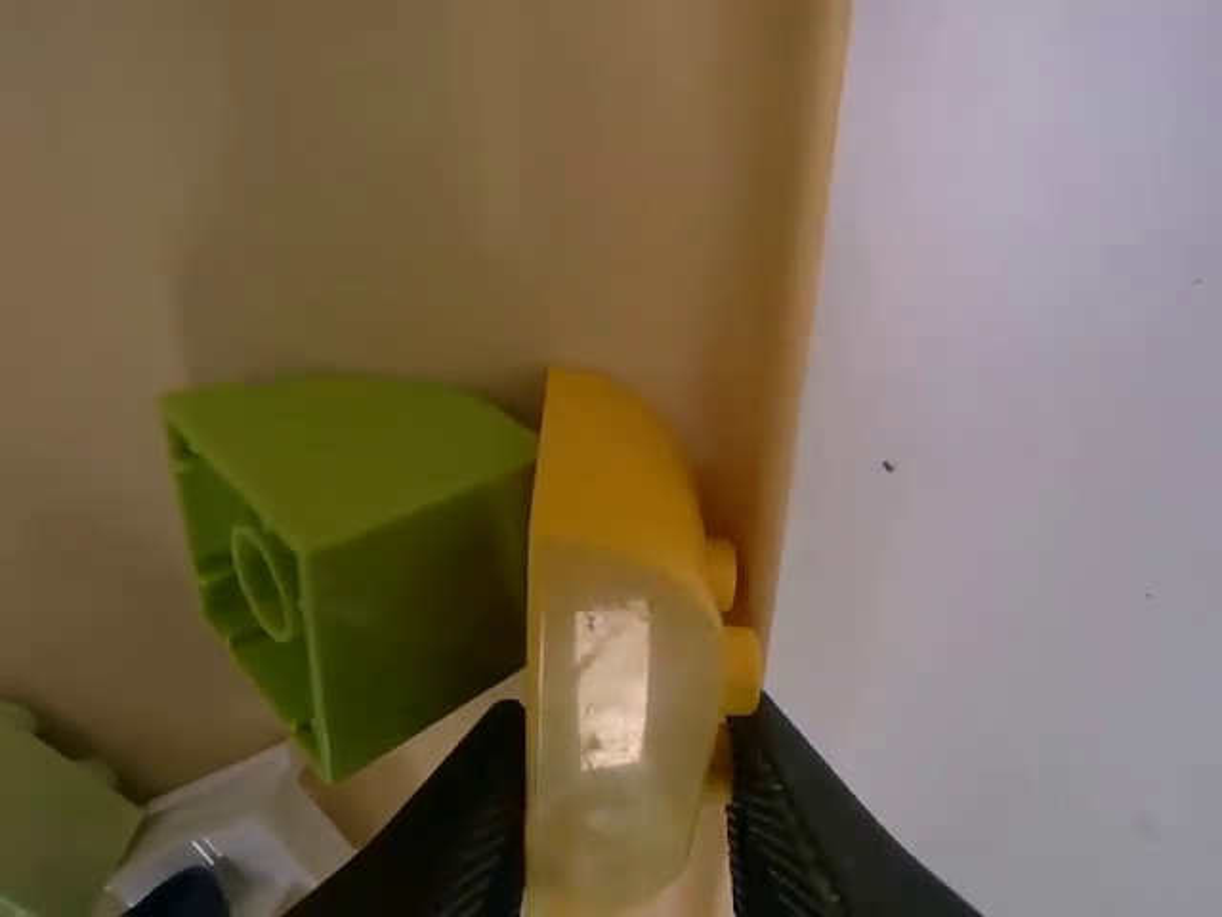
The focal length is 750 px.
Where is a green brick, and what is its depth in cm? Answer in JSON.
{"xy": [413, 554], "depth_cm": 6.9}
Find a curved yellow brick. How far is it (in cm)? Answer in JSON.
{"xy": [611, 671], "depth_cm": 6.8}
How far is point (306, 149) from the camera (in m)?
0.076
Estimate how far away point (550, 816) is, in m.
0.072
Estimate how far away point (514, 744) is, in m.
0.079
